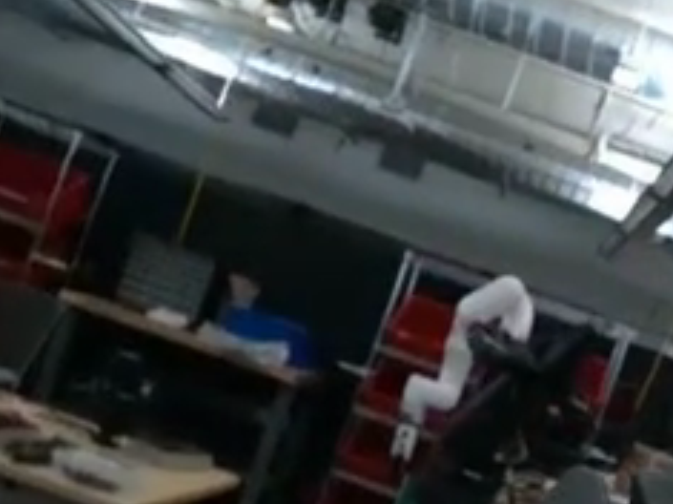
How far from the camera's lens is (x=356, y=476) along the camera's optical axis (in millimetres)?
4255

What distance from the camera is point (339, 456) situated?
14.108ft

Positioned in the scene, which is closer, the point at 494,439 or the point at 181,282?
the point at 494,439

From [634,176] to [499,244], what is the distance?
0.80 meters

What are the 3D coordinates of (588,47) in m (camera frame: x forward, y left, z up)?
(3.854, -1.049, 0.860)

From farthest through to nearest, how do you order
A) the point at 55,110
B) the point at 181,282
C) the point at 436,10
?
the point at 55,110 → the point at 181,282 → the point at 436,10

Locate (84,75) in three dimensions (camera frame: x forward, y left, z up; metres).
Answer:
(5.067, 1.191, 0.846)

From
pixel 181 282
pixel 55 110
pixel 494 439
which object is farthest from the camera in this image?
pixel 55 110

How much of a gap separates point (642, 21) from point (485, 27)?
671mm

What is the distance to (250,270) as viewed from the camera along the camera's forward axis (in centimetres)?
465.9

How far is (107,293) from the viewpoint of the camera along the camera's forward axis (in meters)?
4.66

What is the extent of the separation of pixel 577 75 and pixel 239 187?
68.37 inches

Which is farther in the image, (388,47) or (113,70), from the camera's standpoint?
(113,70)

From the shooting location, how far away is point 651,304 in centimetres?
486.9

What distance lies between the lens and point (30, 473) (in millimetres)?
2171

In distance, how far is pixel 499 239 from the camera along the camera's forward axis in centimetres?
488.1

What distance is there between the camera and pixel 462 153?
4931mm

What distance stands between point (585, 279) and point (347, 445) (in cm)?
158.9

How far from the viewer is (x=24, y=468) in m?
2.18

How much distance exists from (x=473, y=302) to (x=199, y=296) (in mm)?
2163

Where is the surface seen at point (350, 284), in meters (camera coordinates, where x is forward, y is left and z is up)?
(4.622, -0.082, -0.163)

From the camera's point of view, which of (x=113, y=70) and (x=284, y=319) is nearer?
(x=284, y=319)

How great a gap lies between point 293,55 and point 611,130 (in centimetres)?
159.3
